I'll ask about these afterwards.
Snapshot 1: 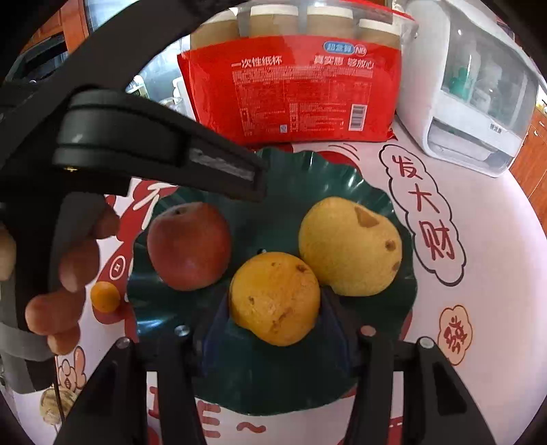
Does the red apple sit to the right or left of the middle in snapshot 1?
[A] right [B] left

B

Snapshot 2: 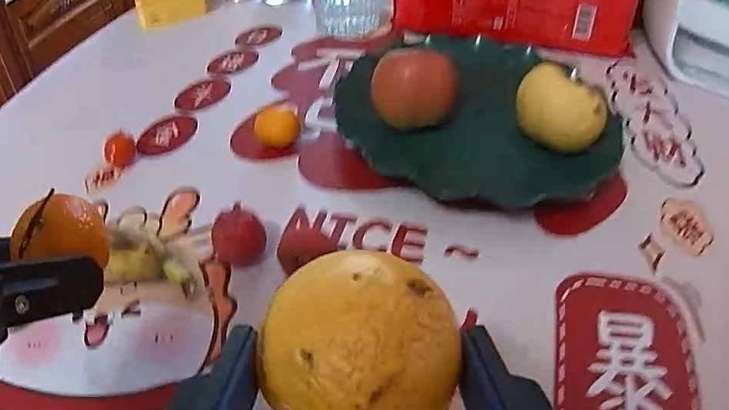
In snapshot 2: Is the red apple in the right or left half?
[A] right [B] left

B

